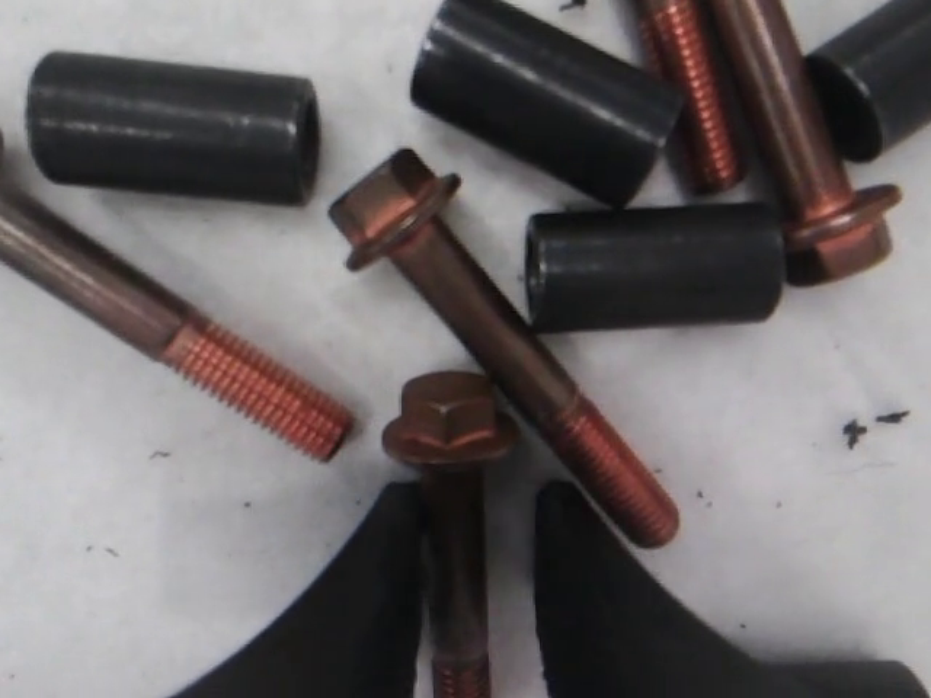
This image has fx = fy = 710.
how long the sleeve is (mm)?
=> 38 mm.
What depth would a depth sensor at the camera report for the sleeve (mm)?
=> 107 mm.
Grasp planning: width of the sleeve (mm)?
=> 18 mm.
